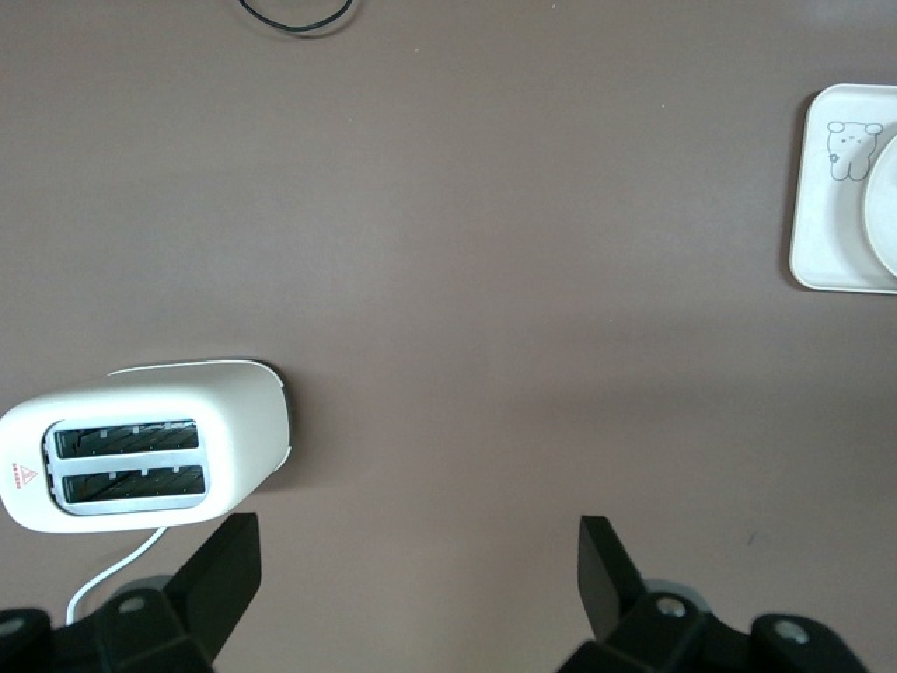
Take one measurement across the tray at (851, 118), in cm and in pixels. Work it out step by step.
Actual span ≈ 22.2 cm
Edge pixels: (843, 84), (843, 290)
Span in the image = 290 - 84 = 206 px
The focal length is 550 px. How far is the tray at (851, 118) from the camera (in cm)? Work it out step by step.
Distance from the camera = focal length * actual span / span in the image = 550 * 22.2 / 206 = 59.3 cm
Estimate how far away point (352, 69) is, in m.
0.59
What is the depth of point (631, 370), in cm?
62.3
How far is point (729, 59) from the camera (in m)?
0.58
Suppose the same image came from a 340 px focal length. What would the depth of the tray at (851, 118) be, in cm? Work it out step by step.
Distance from the camera = focal length * actual span / span in the image = 340 * 22.2 / 206 = 36.6 cm
